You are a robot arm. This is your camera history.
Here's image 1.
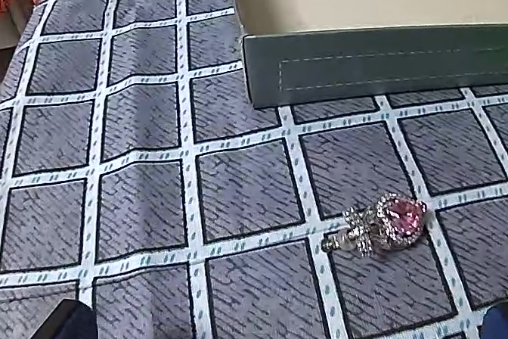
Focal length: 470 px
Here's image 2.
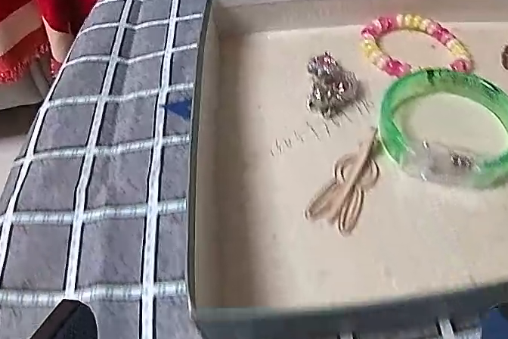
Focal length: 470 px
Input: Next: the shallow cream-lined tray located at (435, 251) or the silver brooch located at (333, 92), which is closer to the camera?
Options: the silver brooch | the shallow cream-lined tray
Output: the shallow cream-lined tray
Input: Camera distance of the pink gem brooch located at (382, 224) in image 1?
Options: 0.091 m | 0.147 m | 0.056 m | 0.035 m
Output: 0.147 m
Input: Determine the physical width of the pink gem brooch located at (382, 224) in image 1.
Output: 0.016 m
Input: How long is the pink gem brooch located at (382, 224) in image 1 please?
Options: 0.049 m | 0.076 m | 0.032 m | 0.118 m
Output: 0.032 m
